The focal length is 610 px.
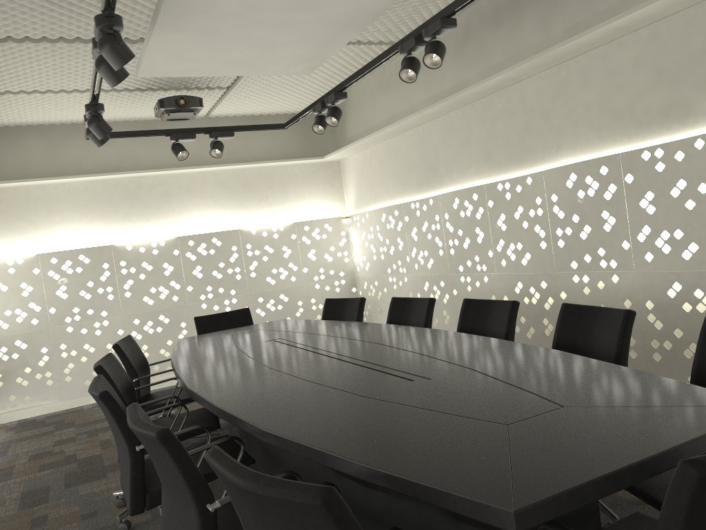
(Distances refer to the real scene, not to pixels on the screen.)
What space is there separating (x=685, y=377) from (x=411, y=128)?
9.80 ft

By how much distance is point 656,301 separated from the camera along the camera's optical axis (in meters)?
3.25

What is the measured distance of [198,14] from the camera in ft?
8.26

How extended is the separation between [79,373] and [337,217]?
9.52ft

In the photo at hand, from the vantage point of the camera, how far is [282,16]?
267 cm

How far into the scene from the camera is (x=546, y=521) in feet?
3.46

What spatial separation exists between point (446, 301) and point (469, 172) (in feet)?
3.78

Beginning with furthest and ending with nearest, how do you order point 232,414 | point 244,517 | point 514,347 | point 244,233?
1. point 244,233
2. point 514,347
3. point 232,414
4. point 244,517

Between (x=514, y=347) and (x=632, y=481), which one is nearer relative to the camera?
(x=632, y=481)

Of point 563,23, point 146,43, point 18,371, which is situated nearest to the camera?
point 146,43

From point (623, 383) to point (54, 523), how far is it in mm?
2678

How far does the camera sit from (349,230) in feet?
21.5

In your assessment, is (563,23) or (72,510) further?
(563,23)

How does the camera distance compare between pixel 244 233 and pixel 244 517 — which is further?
pixel 244 233

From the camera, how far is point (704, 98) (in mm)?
2936

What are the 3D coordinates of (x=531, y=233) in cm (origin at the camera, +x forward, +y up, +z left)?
(403, 21, -118)

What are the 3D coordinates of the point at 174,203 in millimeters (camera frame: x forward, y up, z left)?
(5939, 599, 1731)

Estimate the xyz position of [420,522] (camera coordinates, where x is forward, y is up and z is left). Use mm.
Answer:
(1692, -711, -188)

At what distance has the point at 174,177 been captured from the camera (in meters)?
5.94

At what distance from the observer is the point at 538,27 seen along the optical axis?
3820mm

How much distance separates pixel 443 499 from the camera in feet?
3.80

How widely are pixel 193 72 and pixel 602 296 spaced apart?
8.67ft

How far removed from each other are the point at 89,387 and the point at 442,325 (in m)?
3.40
